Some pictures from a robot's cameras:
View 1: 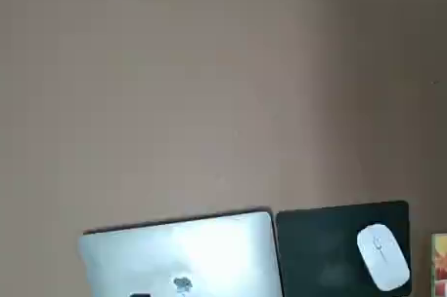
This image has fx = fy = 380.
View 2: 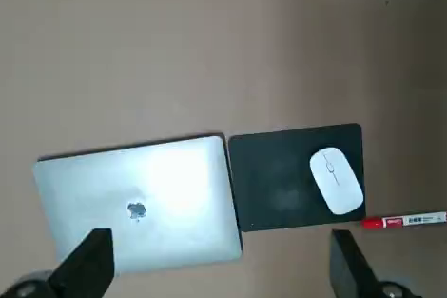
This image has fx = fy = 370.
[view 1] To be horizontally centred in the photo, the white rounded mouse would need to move left.
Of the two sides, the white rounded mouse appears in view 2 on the right.
